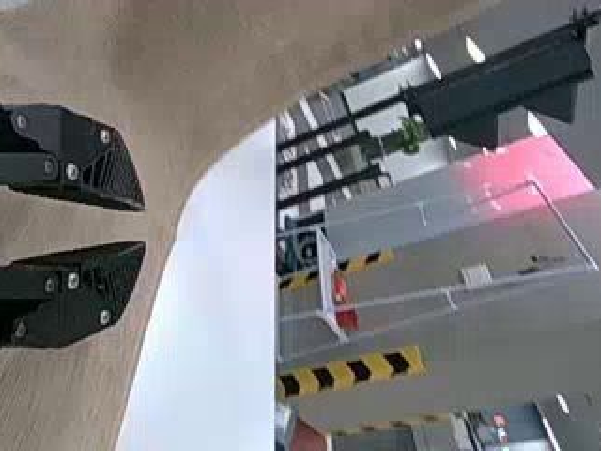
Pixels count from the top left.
Which one is closer up, the spot at x=406, y=250 or the spot at x=190, y=421? Reply in plain English. I'd say the spot at x=190, y=421.
How much farther from the camera is the spot at x=367, y=410 than the spot at x=476, y=106? Reply in plain English. Estimated 0.4 meters.
distance from camera to the spot at x=519, y=160? Reply in plain English. It's 2.5 meters away.
Is it the spot at x=384, y=241 or the spot at x=519, y=243 that's farther from the camera? Reply in plain English. The farther one is the spot at x=384, y=241.
Tell me how far it is between the spot at x=384, y=241 and the spot at x=519, y=243. Reply in plain English. Around 0.7 meters, point to point.
Report the point-to-point distance between the spot at x=367, y=410 and the spot at x=406, y=250. Reply in plain English. About 0.9 meters, straight-line.
